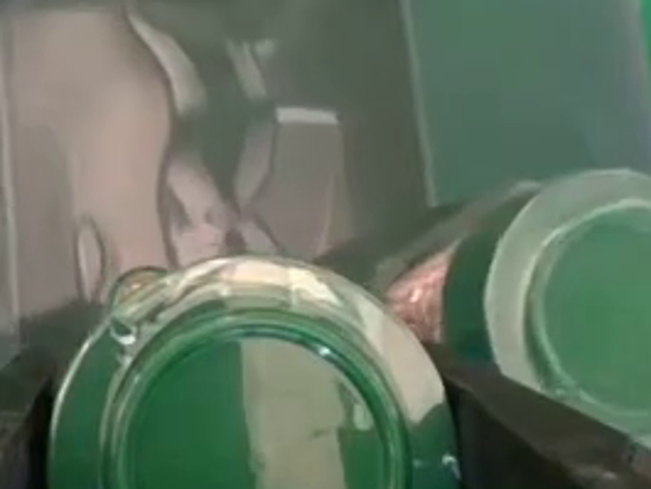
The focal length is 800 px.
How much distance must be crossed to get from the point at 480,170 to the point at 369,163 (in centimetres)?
3.1

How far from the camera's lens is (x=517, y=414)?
0.09m

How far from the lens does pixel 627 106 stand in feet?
0.60

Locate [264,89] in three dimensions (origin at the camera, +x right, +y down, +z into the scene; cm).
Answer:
(-1.9, -4.5, 23.5)

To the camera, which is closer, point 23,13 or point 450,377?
point 450,377

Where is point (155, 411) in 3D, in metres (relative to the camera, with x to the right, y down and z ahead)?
(-0.018, 0.017, 0.081)

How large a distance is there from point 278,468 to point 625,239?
7.5 cm

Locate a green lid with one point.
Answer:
(251, 465)

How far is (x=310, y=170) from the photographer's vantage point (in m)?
0.24

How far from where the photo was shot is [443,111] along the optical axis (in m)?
0.24

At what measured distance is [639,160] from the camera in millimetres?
182

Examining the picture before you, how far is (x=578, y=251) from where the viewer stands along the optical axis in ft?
0.43

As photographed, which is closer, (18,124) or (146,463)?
(146,463)

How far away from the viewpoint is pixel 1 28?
0.686 ft

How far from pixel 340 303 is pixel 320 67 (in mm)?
164

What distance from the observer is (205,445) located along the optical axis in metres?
0.08

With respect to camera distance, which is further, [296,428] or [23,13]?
[23,13]

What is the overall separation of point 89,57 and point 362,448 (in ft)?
0.55
